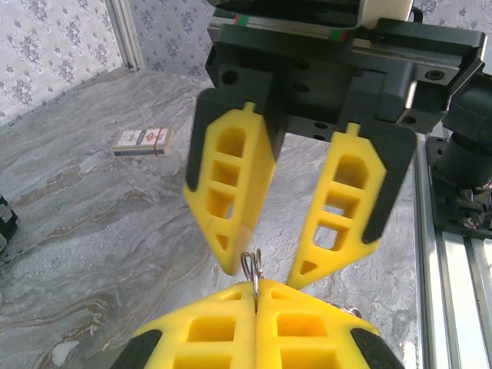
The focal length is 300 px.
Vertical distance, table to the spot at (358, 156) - 22 cm
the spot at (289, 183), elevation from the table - 0 cm
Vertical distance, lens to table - 28 cm
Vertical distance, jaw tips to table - 19 cm
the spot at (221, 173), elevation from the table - 20 cm
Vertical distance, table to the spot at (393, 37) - 25 cm
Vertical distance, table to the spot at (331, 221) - 20 cm
